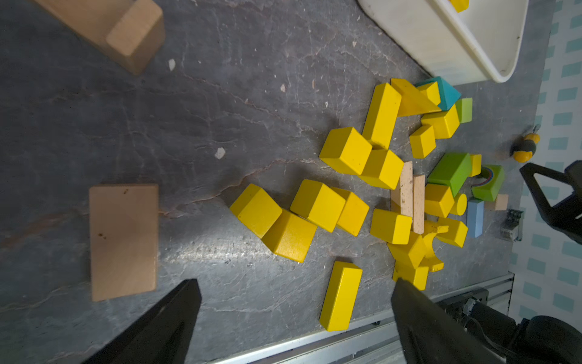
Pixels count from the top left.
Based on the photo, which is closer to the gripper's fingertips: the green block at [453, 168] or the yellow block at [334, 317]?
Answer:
the yellow block
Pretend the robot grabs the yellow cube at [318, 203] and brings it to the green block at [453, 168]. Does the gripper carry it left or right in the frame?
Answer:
right
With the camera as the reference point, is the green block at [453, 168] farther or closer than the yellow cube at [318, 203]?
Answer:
farther
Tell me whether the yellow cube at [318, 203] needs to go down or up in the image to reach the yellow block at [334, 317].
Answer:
down
